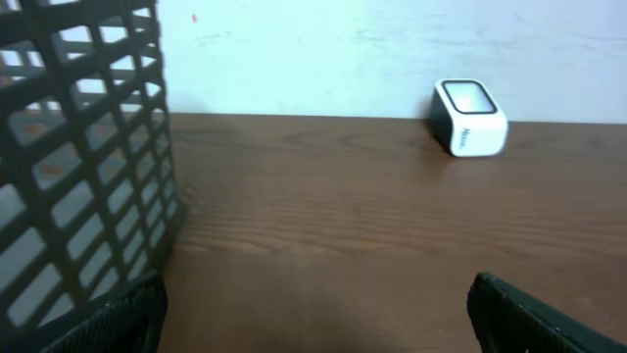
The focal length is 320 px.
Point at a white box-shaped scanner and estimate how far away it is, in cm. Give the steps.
Position in the image: (468, 121)
Endpoints: (429, 118), (506, 118)
Span in pixels = 506 − 429 = 77 px
Physical span ≈ 11.7 cm
Depth = focal length × physical span ÷ span in pixels = 320 × 11.7 ÷ 77 = 48.6 cm
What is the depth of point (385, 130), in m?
0.567
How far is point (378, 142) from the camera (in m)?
0.531
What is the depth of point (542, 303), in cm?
7.2
